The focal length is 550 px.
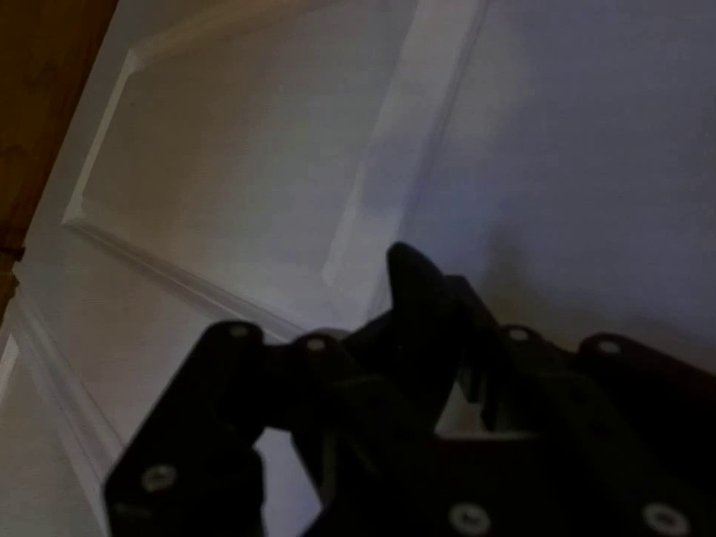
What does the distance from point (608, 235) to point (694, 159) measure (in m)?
0.035

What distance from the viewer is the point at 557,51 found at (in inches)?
9.23

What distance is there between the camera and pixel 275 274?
1.141ft

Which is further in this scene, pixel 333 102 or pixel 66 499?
pixel 66 499

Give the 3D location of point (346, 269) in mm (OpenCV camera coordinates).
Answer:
(-7, 1, 297)

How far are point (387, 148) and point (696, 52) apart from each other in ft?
0.476

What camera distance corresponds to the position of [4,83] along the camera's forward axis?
824 mm

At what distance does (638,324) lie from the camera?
0.602ft

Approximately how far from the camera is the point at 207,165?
468 millimetres

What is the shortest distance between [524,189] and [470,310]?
9.9 centimetres

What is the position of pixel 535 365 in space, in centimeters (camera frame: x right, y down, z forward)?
(3.7, 2.0, 11.7)

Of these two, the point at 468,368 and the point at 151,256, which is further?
the point at 151,256

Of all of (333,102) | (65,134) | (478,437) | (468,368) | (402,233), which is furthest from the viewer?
(65,134)

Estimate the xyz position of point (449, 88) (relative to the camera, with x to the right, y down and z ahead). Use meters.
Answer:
(0.045, -0.090, 0.275)

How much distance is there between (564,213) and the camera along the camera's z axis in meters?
0.213

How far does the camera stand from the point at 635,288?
0.187m

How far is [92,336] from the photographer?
0.552m

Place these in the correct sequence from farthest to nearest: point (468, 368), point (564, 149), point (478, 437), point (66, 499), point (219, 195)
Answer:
point (66, 499) > point (219, 195) > point (564, 149) > point (468, 368) > point (478, 437)

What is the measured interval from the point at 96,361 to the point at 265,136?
0.959ft

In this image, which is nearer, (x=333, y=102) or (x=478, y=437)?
(x=478, y=437)

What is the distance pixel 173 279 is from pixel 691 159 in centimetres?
38.0

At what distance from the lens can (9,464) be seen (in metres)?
0.657

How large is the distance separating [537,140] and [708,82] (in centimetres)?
6.1
